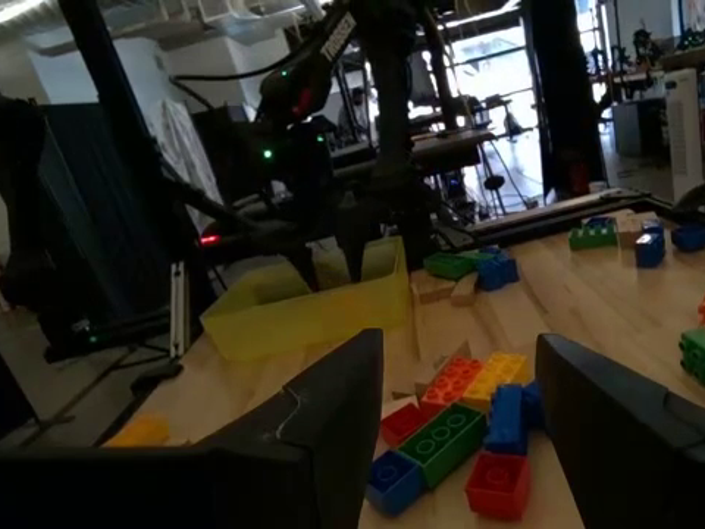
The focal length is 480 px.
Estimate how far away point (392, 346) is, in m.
0.539
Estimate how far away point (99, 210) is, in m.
3.111
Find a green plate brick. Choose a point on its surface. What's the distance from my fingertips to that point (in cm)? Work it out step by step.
Where the fingertips would meet: pixel (467, 349), depth ≈ 10.9 cm
Green plate brick: pixel (442, 443), depth ≈ 33.5 cm
Forward = object depth - fingertip depth = 33.5 - 10.9 = 22.6 cm
Right of the fingertips ≈ 0.5 cm
Down from the fingertips ≈ 10.4 cm
Straight-line distance = √(forward² + right² + down²) = √(22.6² + 0.5² + 10.4²) = 24.9 cm
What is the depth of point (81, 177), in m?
3.032
